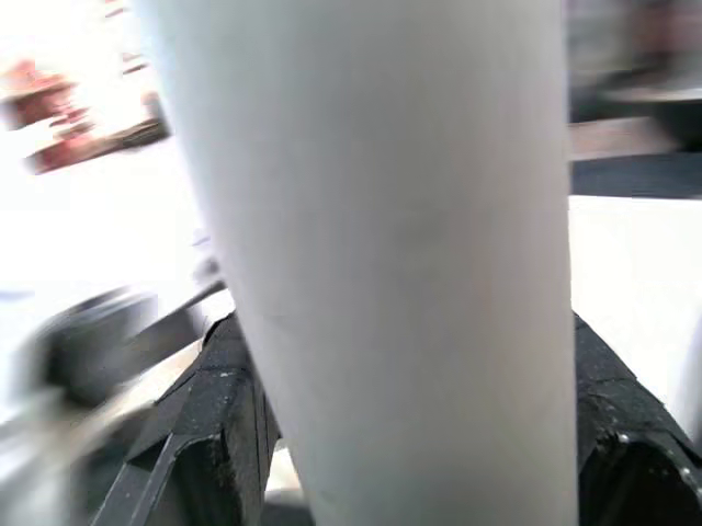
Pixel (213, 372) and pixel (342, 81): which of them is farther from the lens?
pixel (213, 372)

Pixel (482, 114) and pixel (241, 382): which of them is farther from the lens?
pixel (241, 382)

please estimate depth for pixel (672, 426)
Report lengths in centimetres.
approximately 5.9 cm

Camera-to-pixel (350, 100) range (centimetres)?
approximately 4.3 cm

